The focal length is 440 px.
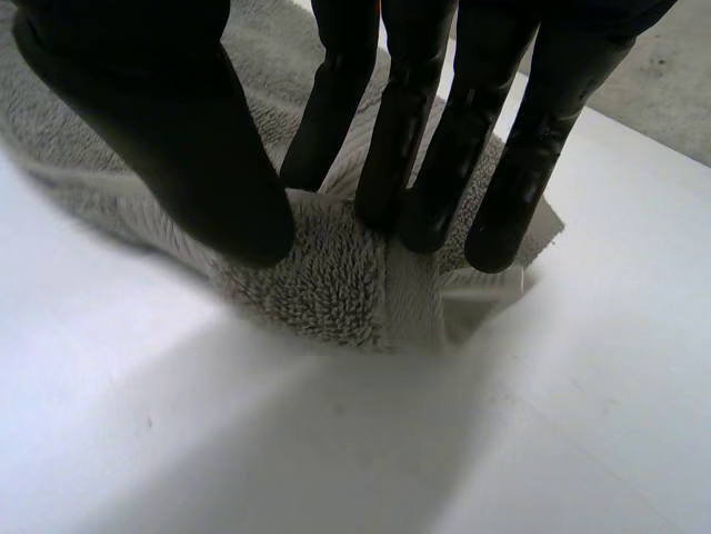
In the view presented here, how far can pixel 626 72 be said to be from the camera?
548mm

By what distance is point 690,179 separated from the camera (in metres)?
0.45

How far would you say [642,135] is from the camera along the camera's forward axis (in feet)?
1.79

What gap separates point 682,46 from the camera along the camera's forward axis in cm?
50.6

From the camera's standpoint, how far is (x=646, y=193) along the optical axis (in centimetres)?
37.3

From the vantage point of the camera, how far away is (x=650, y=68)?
531 mm

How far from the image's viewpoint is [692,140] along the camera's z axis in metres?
0.53

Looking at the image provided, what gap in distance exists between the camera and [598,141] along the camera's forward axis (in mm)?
457
